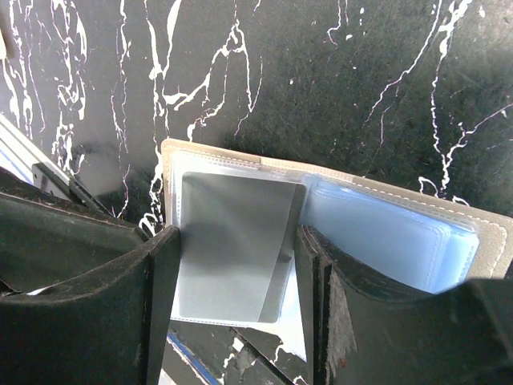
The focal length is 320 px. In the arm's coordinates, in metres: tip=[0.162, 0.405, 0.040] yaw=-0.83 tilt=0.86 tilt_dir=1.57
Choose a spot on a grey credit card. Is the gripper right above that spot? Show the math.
Grey credit card: at (237, 220)
Where the gripper would land: (239, 231)
Gap right in the image ≈ 0.002 m
Gap up in the image ≈ 0.006 m
Image right, in the arm's axes = (cos(yaw), sin(yaw)) = (cos(-0.83), sin(-0.83)) = (0.675, -0.738)
Image up, in the arm's axes = (-sin(yaw), cos(yaw)) = (0.738, 0.675)
Move = gap right × image right + gap up × image up = 0.002 × (0.675, -0.738) + 0.006 × (0.738, 0.675) = (0.006, 0.003) m
New position = tip + move = (0.162, 0.405) + (0.006, 0.003) = (0.168, 0.408) m
Distance to move = √(0.006² + 0.003²) = 0.007 m
Lined up (within 0.02 m)? 0.007 < 0.02, so yes
